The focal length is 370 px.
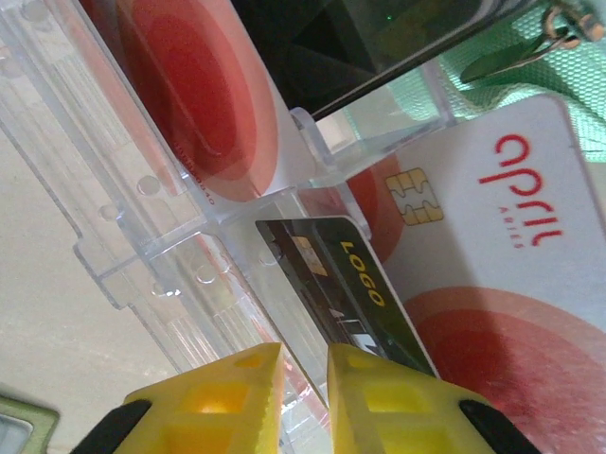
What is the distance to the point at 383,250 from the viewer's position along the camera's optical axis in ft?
0.267

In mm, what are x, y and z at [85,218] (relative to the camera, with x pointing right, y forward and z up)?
(-86, 147, 3)

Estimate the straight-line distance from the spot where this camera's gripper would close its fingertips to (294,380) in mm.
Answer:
83

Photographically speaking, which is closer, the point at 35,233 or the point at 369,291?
the point at 369,291

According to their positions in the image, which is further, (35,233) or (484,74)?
(35,233)

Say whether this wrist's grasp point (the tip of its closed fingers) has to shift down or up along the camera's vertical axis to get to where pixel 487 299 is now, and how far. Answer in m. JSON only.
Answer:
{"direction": "up", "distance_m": 0.020}

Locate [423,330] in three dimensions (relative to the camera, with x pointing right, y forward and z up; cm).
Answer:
(2.8, 8.6, -2.4)

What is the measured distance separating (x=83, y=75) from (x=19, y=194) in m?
0.052

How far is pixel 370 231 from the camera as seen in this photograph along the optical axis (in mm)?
80

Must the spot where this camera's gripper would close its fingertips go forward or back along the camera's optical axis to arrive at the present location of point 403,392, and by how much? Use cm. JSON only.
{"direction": "back", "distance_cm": 2.2}

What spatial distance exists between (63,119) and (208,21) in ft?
0.349

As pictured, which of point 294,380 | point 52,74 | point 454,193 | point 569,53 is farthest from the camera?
point 294,380

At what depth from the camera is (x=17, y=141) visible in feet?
0.456

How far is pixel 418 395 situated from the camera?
0.228 ft

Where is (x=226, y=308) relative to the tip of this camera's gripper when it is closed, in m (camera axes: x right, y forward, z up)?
(-0.034, 0.068, -0.002)

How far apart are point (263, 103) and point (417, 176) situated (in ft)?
0.100

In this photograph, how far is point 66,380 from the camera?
0.157 m

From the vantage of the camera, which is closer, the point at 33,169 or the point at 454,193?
the point at 454,193

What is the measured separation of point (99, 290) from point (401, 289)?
0.418ft

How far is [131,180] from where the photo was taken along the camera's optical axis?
0.147 metres

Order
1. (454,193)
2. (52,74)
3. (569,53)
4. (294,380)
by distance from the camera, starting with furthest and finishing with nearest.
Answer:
1. (294,380)
2. (52,74)
3. (569,53)
4. (454,193)

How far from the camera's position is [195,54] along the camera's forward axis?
0.070 metres

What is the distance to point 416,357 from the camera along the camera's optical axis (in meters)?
0.073

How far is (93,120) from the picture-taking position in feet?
0.464

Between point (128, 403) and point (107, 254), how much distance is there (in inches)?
4.02

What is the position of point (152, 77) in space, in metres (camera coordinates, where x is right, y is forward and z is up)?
(-0.033, 0.083, 0.034)

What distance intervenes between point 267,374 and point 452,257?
4.3 cm
